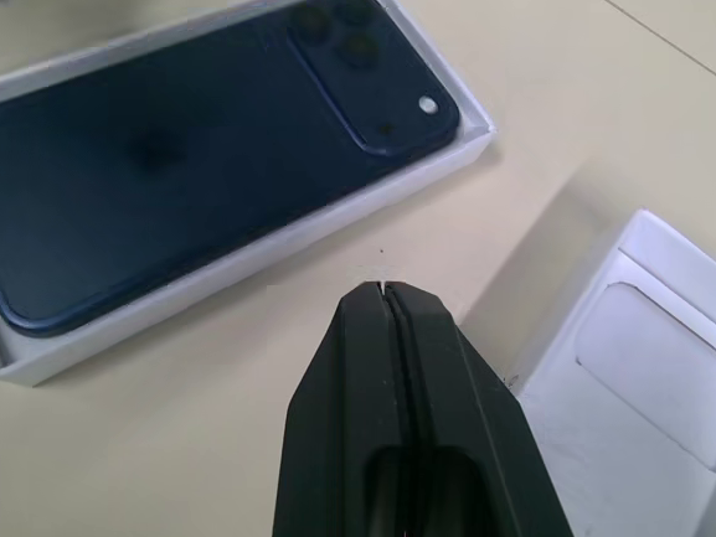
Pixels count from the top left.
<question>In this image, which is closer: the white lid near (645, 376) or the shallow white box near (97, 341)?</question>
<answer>the shallow white box</answer>
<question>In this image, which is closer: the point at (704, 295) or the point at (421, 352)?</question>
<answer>the point at (421, 352)</answer>
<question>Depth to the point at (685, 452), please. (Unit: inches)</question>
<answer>6.6 in</answer>
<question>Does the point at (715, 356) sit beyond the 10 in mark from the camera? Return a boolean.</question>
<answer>false</answer>
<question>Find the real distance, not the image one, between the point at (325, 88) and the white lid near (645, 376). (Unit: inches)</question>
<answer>6.0 in</answer>
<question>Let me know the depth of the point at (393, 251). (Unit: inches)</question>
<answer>7.0 in</answer>
